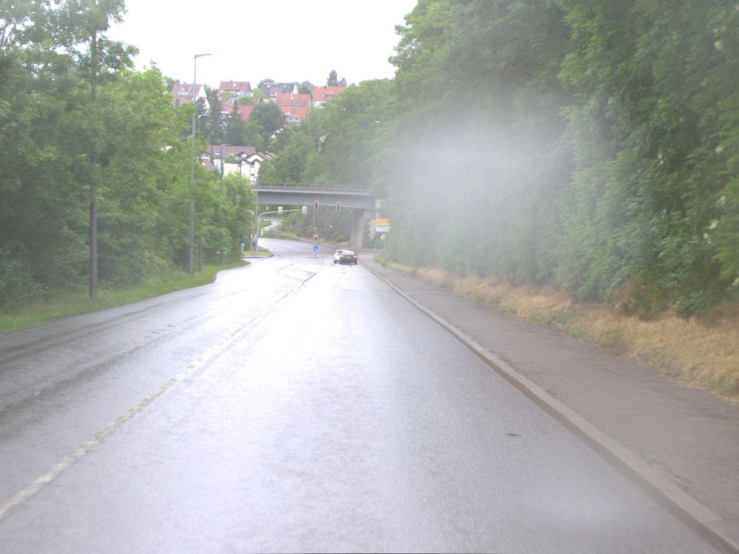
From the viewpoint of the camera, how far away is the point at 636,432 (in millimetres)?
12544

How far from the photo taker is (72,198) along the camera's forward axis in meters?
41.0

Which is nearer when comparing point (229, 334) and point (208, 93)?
point (229, 334)

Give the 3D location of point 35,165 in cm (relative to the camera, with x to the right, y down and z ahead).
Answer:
(-729, -242, 3452)

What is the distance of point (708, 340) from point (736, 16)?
4.30 metres

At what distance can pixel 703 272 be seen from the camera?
2392 cm

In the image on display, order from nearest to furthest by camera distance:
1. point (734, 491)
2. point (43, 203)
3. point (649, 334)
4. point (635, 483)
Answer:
point (734, 491) → point (635, 483) → point (649, 334) → point (43, 203)

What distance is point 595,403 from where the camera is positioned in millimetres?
14855

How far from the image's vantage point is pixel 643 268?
92.5ft

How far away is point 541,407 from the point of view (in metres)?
15.1

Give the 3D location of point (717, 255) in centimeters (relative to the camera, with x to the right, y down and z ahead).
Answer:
(478, -29, 2175)

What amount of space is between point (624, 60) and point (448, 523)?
21.5 metres

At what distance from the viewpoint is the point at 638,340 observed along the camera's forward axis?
79.2 feet

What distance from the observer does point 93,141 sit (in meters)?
37.6

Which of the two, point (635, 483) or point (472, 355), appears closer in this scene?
point (635, 483)

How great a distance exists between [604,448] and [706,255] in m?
10.3

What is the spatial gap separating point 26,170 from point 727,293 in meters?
17.7

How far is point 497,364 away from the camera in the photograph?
20705 millimetres

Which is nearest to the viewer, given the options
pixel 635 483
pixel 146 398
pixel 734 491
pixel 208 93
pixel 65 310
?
pixel 734 491

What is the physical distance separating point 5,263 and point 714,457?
82.1 feet

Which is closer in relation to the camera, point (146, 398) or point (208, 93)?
point (146, 398)

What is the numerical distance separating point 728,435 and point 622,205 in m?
16.6

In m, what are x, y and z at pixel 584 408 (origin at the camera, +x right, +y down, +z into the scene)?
(1.94, 1.19, 14.33)
